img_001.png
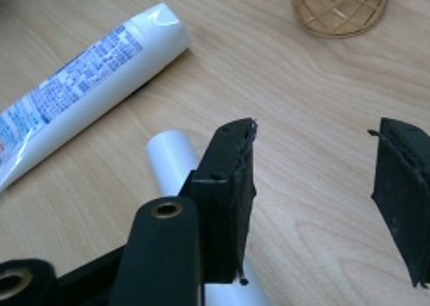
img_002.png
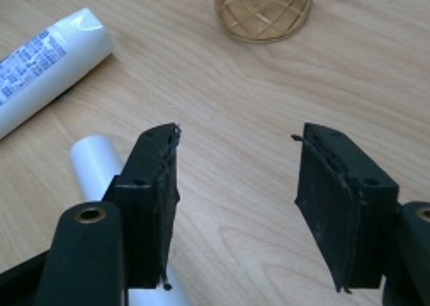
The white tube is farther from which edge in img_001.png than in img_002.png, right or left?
left

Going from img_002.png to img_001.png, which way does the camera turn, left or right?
left

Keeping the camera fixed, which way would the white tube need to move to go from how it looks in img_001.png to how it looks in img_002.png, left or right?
left

